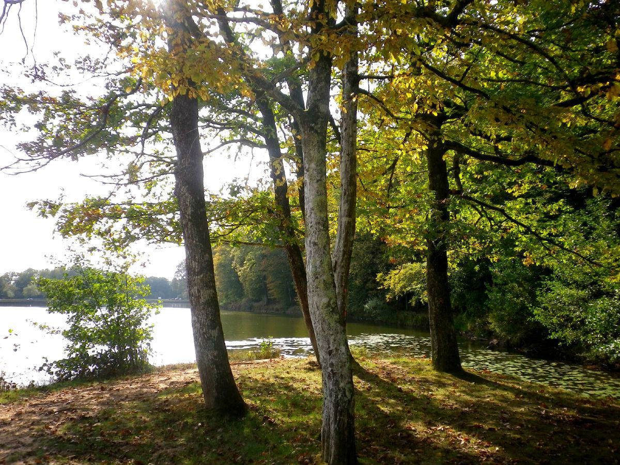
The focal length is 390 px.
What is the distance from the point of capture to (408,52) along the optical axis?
15.3ft

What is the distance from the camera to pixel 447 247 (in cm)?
923

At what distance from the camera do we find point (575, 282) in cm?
1353

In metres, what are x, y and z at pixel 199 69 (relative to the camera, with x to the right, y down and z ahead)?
(-1.22, -1.79, 4.28)

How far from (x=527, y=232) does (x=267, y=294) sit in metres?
45.9

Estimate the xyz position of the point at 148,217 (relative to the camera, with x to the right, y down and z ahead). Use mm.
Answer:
(-3607, -339, 8672)

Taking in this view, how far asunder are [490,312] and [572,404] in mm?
14487

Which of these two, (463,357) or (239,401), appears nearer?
(239,401)

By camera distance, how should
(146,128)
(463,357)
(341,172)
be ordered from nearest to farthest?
1. (341,172)
2. (146,128)
3. (463,357)

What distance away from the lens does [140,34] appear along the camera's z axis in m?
5.07

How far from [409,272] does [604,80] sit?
15.4 meters

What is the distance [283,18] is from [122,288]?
8.64m

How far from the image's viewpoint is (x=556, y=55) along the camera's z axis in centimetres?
619

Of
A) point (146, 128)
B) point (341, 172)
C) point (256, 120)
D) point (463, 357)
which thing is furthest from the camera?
point (463, 357)

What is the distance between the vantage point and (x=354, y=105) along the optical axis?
552 cm

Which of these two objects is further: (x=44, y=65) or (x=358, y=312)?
(x=358, y=312)

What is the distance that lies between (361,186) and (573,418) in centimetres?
575

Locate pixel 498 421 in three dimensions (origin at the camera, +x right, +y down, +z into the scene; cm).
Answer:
(290, 291, 598)

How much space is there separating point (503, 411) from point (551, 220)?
7752 millimetres

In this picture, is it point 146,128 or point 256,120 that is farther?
point 256,120

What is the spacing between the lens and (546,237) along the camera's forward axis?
32.6 ft

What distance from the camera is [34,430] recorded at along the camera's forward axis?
5.54 meters

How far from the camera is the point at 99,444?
516 centimetres
